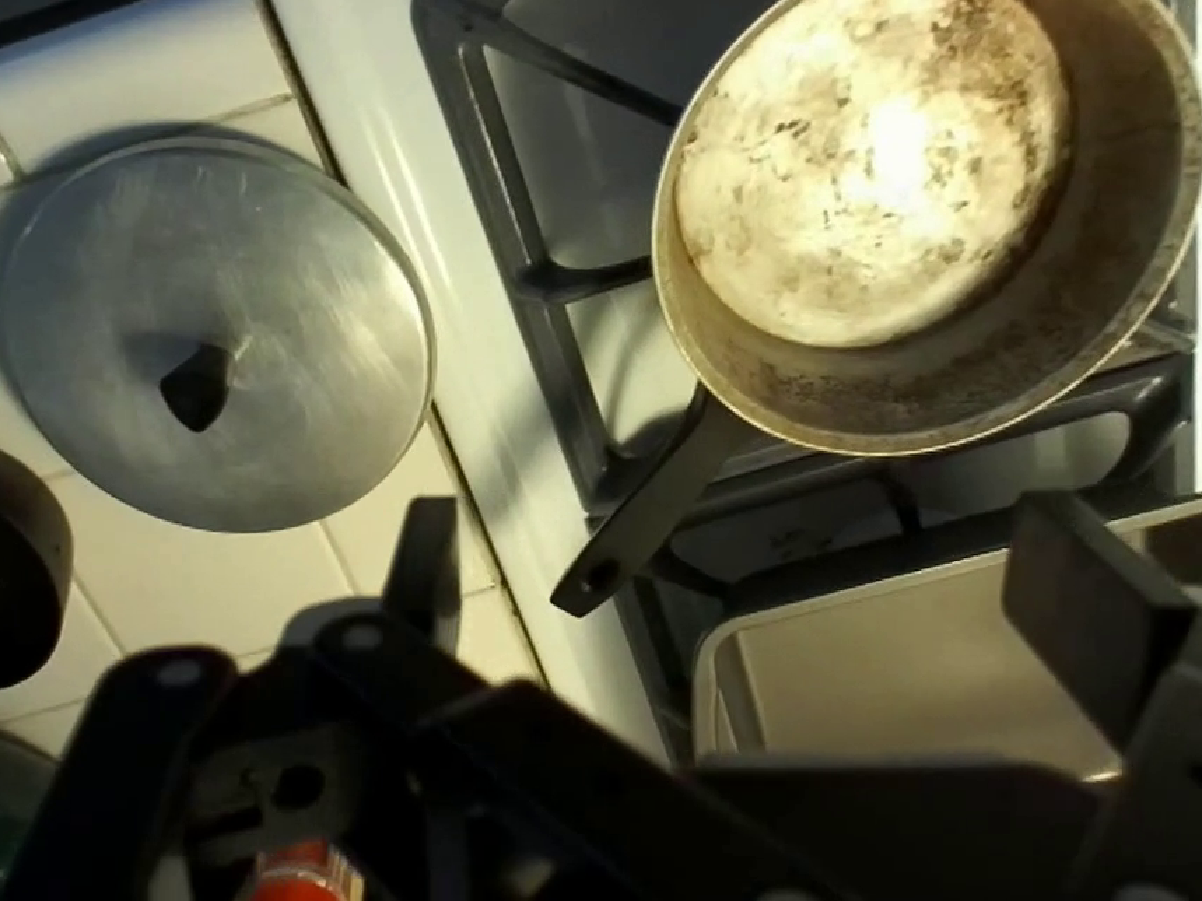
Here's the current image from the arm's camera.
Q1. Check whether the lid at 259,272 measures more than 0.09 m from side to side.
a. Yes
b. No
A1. a.

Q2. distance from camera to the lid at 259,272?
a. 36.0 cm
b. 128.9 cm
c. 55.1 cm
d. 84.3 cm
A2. a.

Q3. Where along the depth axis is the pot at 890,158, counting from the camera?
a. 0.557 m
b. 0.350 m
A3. b.

